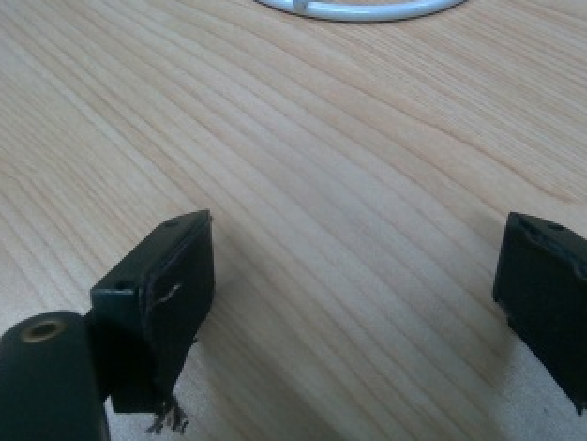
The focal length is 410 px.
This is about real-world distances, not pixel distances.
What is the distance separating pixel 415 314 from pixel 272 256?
40 millimetres

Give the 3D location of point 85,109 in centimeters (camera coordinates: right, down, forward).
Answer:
(-6.9, -3.7, 13.8)

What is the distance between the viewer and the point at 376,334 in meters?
0.099

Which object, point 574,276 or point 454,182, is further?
point 454,182

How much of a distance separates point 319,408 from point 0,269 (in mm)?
91

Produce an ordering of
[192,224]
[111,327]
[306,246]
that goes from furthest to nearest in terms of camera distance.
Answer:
1. [306,246]
2. [192,224]
3. [111,327]

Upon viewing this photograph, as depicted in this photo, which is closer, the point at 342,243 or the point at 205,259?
the point at 205,259

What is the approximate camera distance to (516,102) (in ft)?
0.436

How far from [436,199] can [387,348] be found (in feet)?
0.149

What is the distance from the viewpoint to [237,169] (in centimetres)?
12.4

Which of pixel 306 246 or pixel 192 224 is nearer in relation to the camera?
pixel 192 224

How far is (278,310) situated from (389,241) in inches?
1.39

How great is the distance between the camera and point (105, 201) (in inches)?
4.76

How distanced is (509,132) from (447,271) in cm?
5.5

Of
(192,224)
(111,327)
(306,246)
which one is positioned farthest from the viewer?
(306,246)

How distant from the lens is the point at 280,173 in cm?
12.3

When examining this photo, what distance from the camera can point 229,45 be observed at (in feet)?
0.496

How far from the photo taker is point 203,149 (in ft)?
0.422

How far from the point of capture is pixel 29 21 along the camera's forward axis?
0.529ft

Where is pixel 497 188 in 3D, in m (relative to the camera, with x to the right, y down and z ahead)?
(0.061, -0.009, 0.117)

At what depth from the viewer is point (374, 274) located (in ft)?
0.350

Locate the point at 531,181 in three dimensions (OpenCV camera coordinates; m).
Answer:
(0.072, -0.012, 0.118)
